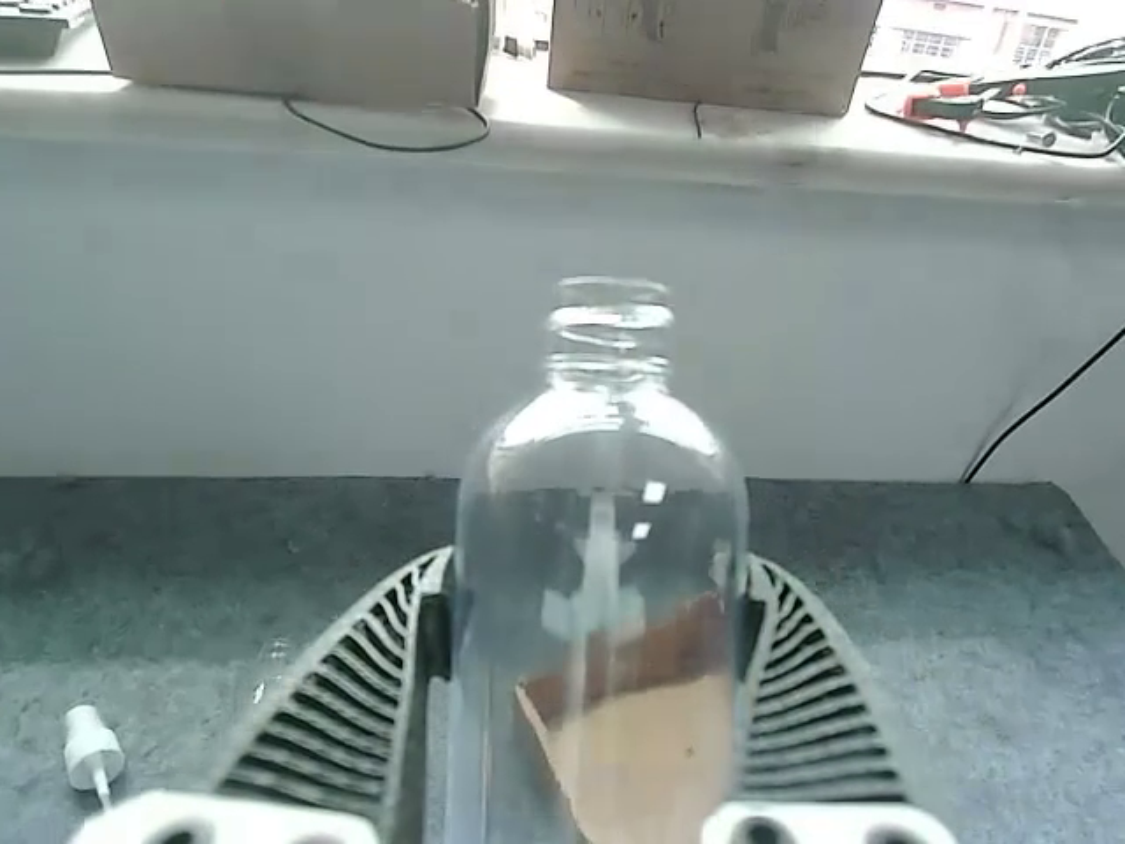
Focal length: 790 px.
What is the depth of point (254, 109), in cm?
38.7
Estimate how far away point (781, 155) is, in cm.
44.2
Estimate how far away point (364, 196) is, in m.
0.458
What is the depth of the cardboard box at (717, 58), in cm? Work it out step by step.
True size ≈ 17.4 cm
Edge pixels: (551, 58), (862, 58)
Apparent size = 862 − 551 = 311 px
Distance from the camera = focal length × true size / apparent size = 790 × 17.4 / 311 = 44.2 cm
